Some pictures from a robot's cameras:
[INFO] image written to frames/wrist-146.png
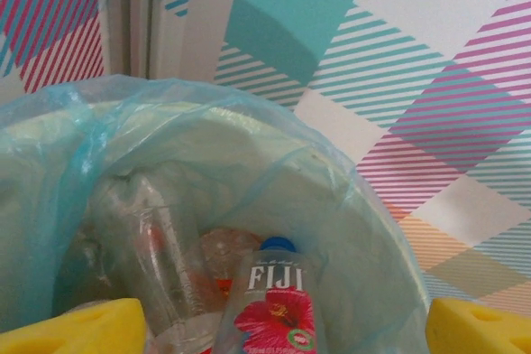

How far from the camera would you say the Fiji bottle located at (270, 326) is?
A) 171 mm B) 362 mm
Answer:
A) 171 mm
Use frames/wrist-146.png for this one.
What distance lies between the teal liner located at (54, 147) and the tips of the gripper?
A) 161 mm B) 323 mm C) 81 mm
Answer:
A) 161 mm
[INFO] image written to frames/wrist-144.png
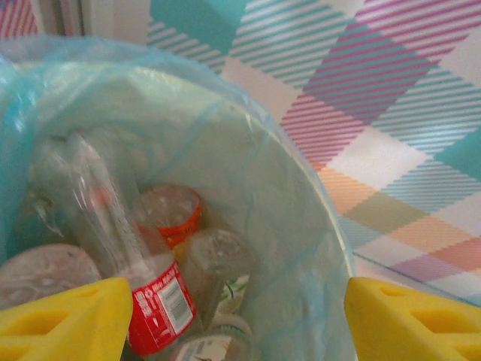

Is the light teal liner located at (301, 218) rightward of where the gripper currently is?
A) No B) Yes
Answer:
B) Yes
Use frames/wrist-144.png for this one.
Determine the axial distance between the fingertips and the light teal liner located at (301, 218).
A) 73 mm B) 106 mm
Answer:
B) 106 mm
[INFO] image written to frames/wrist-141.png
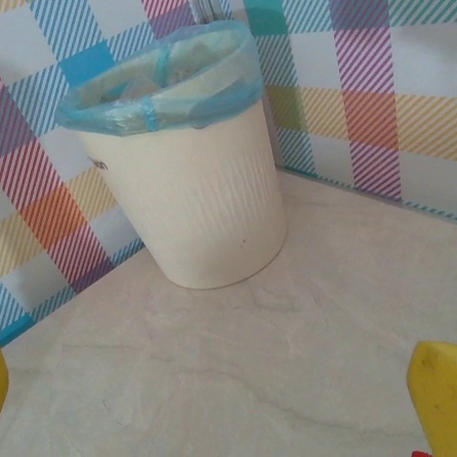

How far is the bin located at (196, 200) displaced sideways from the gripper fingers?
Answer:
9 mm left
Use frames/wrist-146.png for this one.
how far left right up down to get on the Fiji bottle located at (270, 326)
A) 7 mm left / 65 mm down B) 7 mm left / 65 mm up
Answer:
A) 7 mm left / 65 mm down
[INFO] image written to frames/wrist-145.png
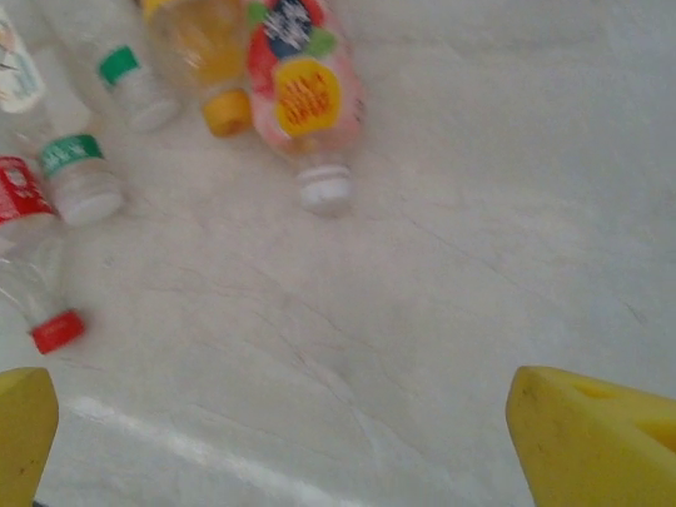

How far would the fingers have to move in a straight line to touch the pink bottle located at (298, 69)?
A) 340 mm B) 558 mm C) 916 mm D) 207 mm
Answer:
D) 207 mm
